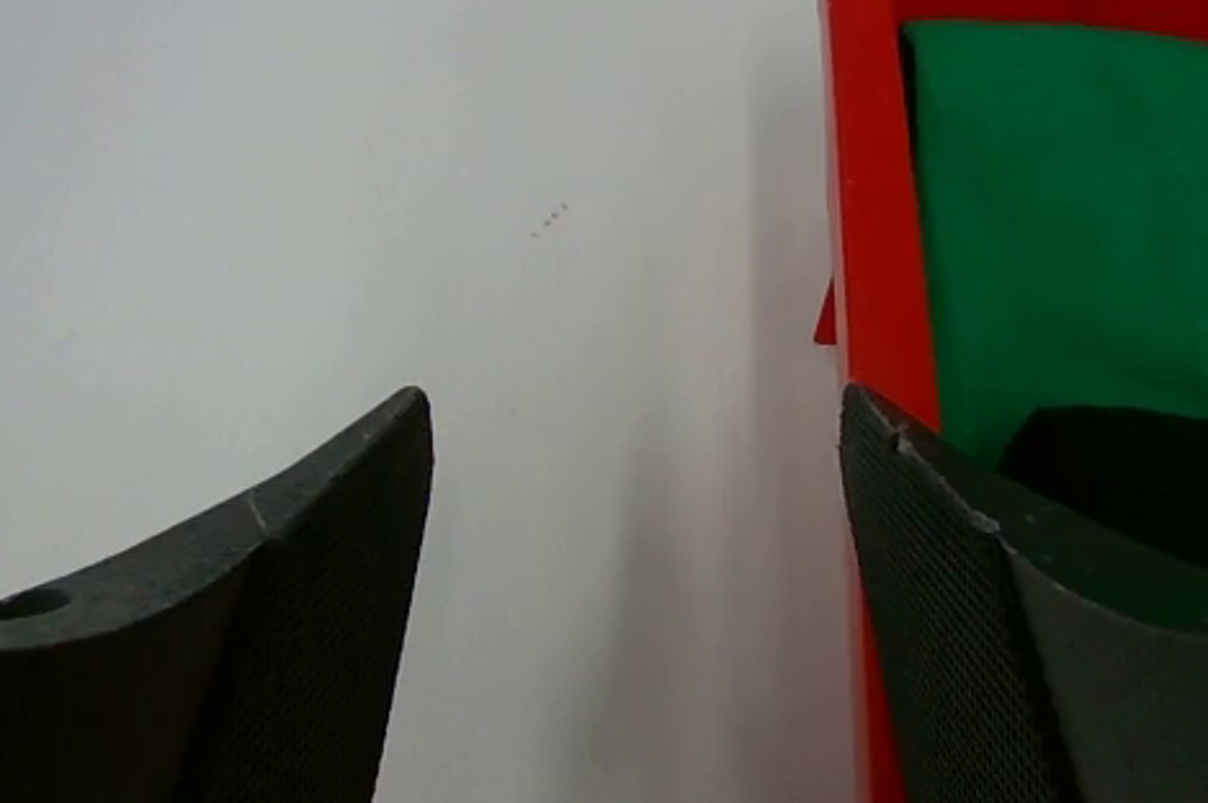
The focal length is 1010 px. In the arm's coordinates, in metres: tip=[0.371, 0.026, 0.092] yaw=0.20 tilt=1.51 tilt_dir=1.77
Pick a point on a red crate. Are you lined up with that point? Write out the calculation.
Red crate: pixel (858, 176)
Spot straight below the gripper: (622, 607)
Offset right in the image ≈ 0.042 m
Offset up in the image ≈ 0.054 m
Image right, in the arm's axes = (cos(yaw), sin(yaw)) = (cos(0.20), sin(0.20)) = (0.980, 0.199)
Image up, in the arm's axes = (-sin(yaw), cos(yaw)) = (-0.199, 0.980)
Move = offset right × image right + offset up × image up = 0.042 × (0.980, 0.199) + 0.054 × (-0.199, 0.980) = (0.030, 0.061) m
New position = tip + move = (0.371, 0.026) + (0.030, 0.061) = (0.401, 0.087) m
Distance to move = √(0.030² + 0.061²) = 0.068 m
Lined up (within 0.02 m)? 0.068 ≥ 0.02, so no
